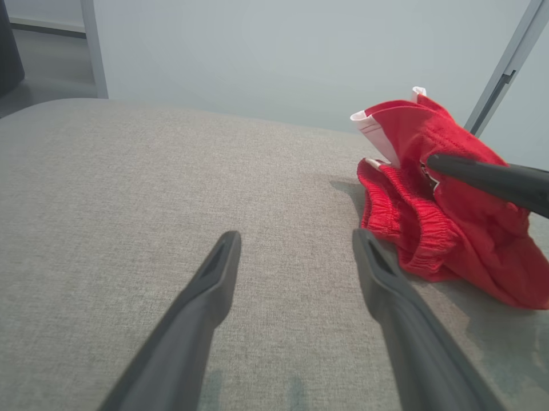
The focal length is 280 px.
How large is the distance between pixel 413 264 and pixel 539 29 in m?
0.814

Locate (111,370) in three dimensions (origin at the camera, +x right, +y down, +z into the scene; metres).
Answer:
(-0.087, 0.088, 0.150)

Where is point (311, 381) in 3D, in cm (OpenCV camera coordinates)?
(2.1, 10.3, 15.6)

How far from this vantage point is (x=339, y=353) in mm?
168

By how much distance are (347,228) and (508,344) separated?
15.0 centimetres

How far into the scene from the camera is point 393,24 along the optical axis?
0.615 m

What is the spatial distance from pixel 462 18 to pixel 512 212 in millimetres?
670

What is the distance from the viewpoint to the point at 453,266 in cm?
20.3

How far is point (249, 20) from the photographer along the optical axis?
0.627 metres

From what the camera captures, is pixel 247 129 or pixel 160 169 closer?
pixel 160 169

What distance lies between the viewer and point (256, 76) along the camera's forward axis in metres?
0.699

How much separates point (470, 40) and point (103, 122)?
0.781 metres

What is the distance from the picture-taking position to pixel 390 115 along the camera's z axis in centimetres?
20.8

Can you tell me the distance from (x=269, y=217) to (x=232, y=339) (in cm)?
11.1

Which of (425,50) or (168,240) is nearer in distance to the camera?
(168,240)

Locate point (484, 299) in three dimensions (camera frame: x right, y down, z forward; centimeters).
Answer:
(17.0, 7.7, 20.7)

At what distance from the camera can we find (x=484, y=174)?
154 mm

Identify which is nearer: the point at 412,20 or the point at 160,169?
the point at 160,169

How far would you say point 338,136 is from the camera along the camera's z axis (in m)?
0.445

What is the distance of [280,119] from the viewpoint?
0.754m

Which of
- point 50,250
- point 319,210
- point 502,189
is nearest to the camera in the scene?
point 502,189

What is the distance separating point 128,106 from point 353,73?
51.2cm

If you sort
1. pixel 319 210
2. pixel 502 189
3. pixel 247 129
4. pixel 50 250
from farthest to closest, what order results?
pixel 247 129
pixel 319 210
pixel 50 250
pixel 502 189
